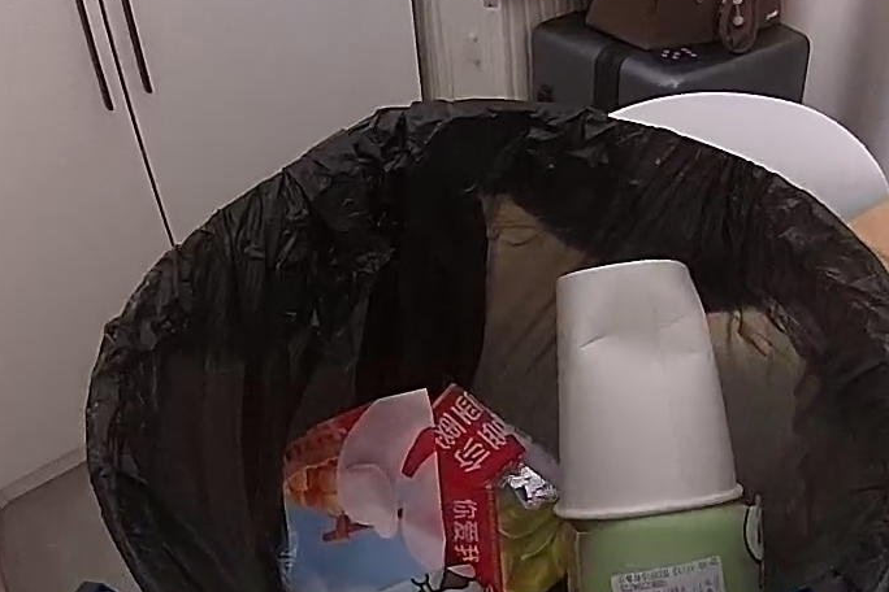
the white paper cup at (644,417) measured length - 8.9 centimeters
